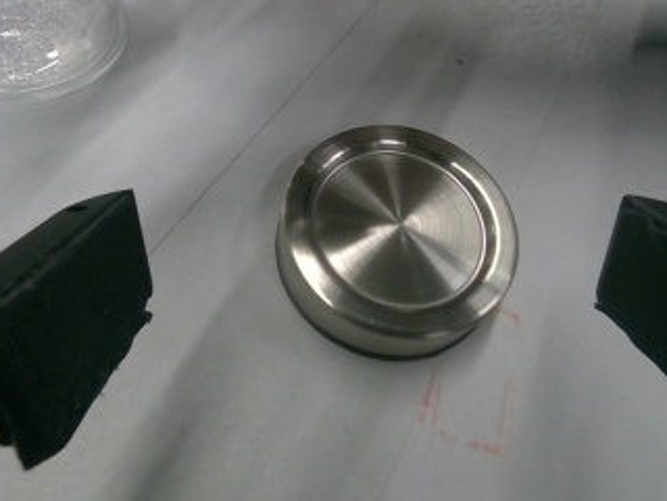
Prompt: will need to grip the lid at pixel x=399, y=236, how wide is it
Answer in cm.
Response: 7 cm, roughly.

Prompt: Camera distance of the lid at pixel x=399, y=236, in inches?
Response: Roughly 5 in.

